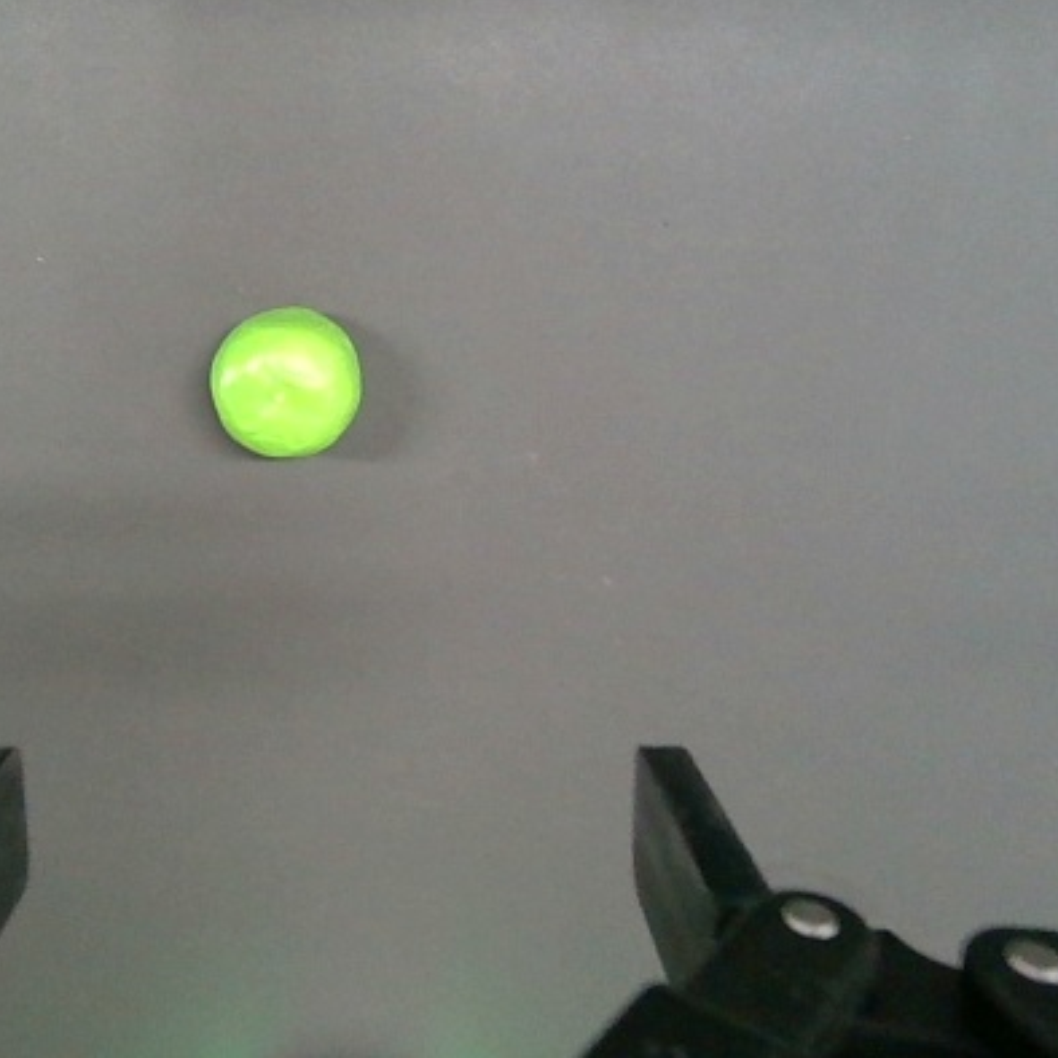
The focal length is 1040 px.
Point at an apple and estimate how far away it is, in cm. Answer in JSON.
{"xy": [285, 382], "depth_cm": 51.1}
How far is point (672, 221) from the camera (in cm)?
56.2
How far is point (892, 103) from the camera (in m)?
0.548
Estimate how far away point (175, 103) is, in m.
0.550
